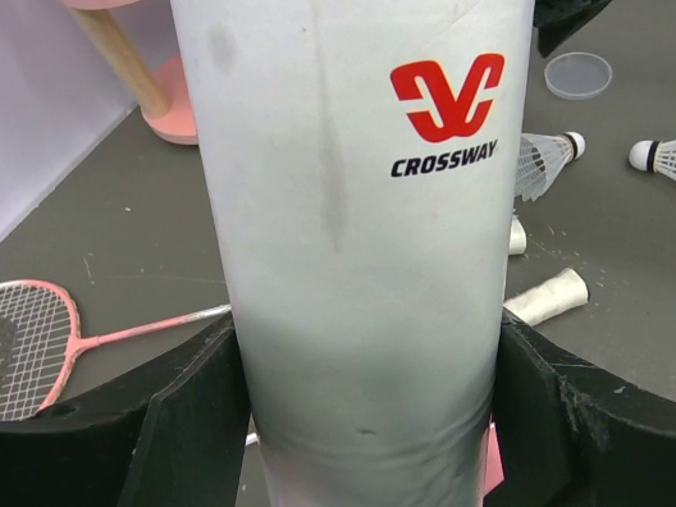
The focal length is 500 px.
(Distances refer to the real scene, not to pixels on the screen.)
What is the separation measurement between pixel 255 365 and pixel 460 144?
65 millimetres

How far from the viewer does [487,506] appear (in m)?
0.324

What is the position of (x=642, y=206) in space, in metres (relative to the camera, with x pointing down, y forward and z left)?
(-0.041, 0.419, -0.266)

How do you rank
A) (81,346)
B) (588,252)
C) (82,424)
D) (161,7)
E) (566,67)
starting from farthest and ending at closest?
(161,7) → (566,67) → (81,346) → (588,252) → (82,424)

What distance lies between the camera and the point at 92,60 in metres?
0.635

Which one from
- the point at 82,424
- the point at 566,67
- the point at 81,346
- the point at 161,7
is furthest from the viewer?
the point at 161,7

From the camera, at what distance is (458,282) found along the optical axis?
0.092m

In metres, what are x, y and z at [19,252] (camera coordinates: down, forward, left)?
(-0.001, 0.570, 0.351)

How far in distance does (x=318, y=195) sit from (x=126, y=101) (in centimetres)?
69.3

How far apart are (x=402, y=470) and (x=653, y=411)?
0.055 metres

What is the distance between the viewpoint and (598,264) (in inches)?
15.85

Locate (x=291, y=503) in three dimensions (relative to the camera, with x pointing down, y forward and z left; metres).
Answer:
(0.062, 0.124, 0.012)

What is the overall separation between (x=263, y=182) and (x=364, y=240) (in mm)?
19

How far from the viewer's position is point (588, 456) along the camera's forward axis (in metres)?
0.072

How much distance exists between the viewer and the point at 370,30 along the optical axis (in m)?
0.069

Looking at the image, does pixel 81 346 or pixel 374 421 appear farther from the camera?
pixel 81 346

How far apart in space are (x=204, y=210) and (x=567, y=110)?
390mm

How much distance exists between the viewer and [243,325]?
10.8 cm

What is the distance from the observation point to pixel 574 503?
7.7 cm

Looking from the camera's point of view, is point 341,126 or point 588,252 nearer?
point 341,126

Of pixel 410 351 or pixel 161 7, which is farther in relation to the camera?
pixel 161 7

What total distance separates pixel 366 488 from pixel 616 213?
1.318 ft

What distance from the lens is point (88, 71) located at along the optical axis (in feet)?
2.082
